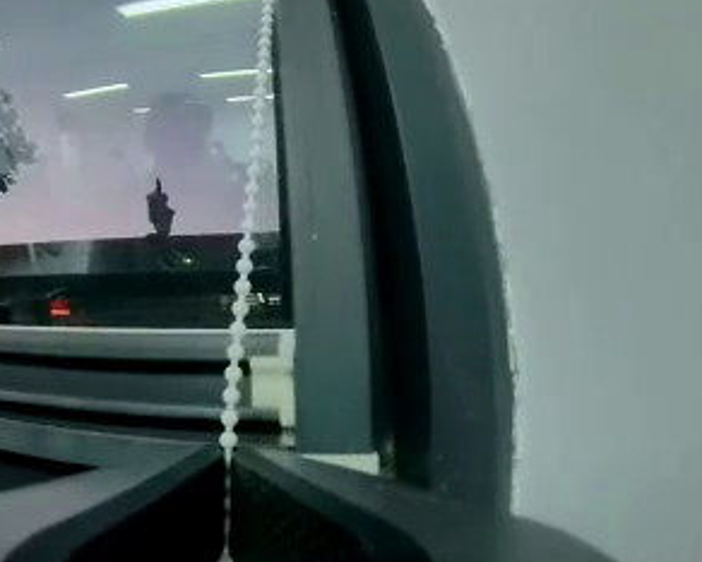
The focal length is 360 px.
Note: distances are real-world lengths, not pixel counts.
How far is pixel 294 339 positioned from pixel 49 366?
0.116 meters

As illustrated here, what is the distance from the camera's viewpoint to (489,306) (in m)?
0.127

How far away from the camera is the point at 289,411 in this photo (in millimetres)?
136

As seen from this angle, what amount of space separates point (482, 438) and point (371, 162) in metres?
0.117

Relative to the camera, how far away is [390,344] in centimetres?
14.8

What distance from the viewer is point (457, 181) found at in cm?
13.6

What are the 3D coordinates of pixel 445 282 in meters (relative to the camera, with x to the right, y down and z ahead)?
(0.032, 0.000, 0.127)

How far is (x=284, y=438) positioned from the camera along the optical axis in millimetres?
134

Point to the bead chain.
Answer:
[241,270]

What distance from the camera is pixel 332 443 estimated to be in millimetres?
136

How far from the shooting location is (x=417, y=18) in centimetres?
15.3

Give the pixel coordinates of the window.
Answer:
(58, 126)

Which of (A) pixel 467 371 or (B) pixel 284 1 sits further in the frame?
(B) pixel 284 1

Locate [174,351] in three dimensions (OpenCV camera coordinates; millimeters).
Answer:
(-72, 31, 138)

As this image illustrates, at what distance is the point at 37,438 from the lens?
0.111m

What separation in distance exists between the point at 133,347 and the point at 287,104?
0.133m

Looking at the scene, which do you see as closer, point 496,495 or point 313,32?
point 496,495

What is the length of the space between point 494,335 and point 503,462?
42 millimetres
